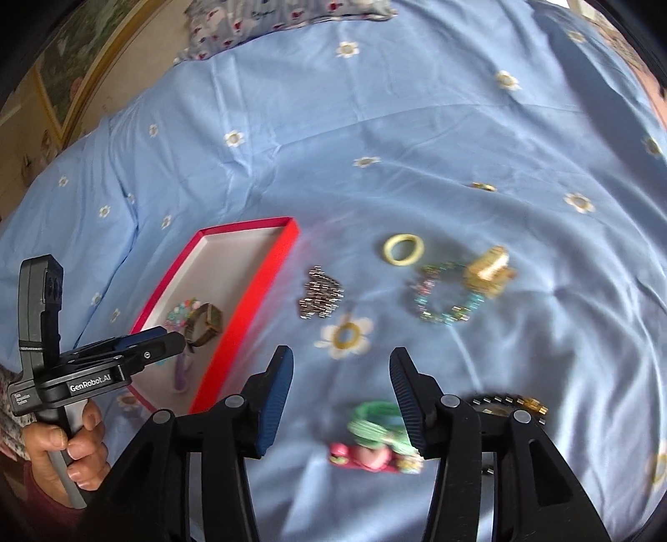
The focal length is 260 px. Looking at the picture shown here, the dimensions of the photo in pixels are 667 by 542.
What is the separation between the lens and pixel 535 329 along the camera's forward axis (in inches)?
5.86

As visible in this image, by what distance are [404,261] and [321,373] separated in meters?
0.127

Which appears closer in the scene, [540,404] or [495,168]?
[540,404]

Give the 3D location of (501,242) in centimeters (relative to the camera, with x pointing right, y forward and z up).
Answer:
(15.3, 20.4, 4.1)

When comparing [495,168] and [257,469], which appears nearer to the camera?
[257,469]

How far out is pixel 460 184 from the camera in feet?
0.894

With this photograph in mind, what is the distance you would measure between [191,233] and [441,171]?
521mm

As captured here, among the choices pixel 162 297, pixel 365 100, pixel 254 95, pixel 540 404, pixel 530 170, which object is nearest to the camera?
pixel 540 404

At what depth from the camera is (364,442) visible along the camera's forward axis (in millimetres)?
131

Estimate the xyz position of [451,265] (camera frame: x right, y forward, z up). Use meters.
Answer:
(0.101, 0.215, 0.018)

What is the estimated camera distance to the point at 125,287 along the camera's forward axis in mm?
495

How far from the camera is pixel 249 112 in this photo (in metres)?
0.461

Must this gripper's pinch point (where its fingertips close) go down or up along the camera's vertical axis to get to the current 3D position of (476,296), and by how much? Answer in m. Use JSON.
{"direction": "up", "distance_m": 0.028}

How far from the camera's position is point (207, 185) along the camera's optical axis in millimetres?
542

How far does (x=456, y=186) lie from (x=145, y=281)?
61.1 centimetres

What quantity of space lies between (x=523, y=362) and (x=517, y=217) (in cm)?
15.0

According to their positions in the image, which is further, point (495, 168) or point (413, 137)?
point (413, 137)

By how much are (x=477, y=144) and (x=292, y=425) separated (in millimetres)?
444

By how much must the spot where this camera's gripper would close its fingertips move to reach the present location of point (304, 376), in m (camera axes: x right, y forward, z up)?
(-0.028, 0.067, -0.036)

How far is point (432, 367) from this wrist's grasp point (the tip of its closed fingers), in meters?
0.078

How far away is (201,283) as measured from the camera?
341 millimetres

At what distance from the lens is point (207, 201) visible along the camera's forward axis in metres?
0.548

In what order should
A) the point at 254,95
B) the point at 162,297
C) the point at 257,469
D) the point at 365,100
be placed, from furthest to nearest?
the point at 254,95, the point at 365,100, the point at 162,297, the point at 257,469

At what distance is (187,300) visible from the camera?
32.5 cm

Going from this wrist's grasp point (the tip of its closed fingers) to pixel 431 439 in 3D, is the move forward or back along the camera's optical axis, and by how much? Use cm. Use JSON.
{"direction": "back", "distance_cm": 6.4}

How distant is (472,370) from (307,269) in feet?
0.653

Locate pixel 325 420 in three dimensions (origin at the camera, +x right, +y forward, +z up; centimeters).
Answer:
(-0.9, 16.2, -9.4)
